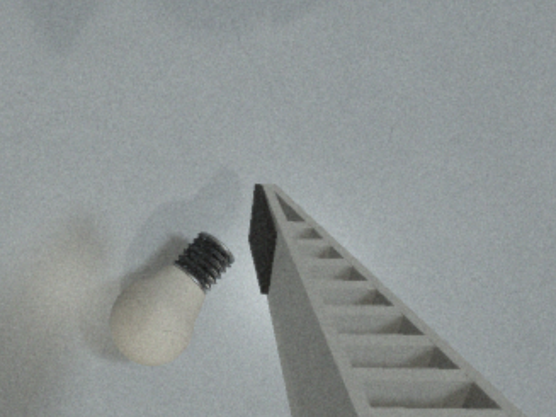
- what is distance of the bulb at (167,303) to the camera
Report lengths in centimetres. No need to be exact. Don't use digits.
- Eighteen centimetres.
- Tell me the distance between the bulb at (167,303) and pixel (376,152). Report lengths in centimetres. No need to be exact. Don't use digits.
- Twelve centimetres.
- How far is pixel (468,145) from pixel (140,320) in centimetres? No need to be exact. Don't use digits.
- Seventeen centimetres.
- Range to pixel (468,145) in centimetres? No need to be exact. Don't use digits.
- Twenty-seven centimetres.
